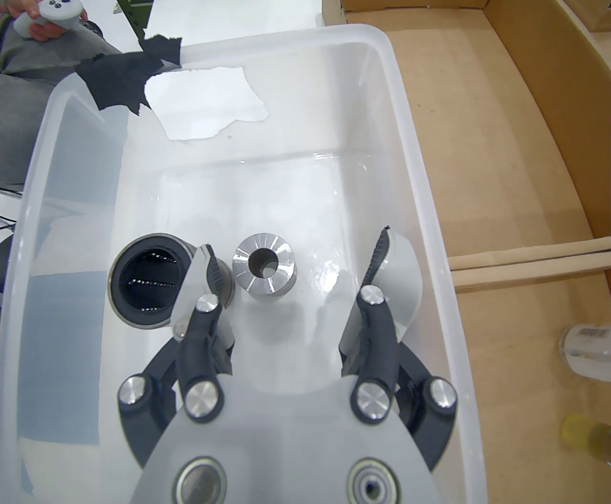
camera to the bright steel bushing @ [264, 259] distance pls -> 14.8 cm
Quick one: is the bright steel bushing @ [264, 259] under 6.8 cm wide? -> yep
